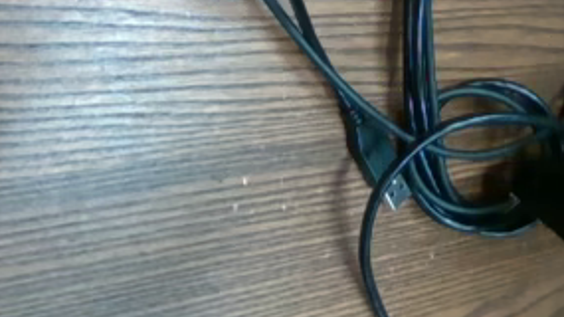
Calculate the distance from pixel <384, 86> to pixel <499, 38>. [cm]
About 6.8 cm

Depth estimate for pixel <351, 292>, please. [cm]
About 27.4 cm

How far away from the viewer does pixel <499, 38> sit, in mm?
About 296 mm

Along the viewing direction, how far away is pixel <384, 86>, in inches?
About 10.7 in

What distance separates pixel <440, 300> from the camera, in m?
About 0.294 m

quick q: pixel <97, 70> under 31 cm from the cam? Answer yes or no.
Yes

